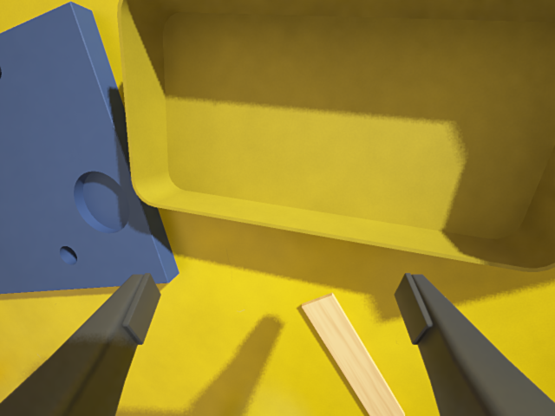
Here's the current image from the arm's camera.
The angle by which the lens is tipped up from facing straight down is 22 degrees.
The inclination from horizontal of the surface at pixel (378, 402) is 0 degrees.
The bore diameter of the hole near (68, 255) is 1.6 cm.
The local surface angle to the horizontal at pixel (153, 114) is 90 degrees.
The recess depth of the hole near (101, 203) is 0.7 cm.
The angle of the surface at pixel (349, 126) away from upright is 90 degrees.
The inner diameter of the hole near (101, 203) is 4.4 cm.
